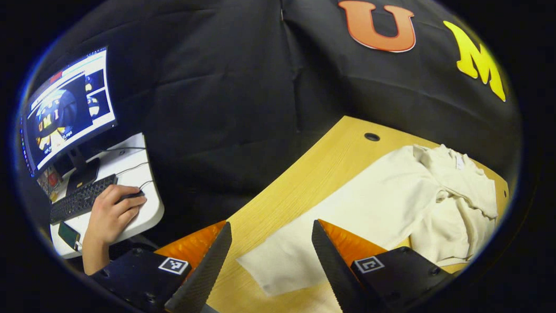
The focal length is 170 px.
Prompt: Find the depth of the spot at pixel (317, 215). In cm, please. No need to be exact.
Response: I'd say 25 cm.

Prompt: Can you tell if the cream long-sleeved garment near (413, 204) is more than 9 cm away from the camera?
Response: Yes

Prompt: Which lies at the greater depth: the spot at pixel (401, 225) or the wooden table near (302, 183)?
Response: That would be the wooden table near (302, 183).

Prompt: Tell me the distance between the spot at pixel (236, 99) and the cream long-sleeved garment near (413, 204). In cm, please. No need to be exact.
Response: 75 cm or so.

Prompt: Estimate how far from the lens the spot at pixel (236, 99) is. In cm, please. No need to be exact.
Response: It's roughly 70 cm from the lens.

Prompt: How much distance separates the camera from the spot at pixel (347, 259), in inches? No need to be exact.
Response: Around 3 in.

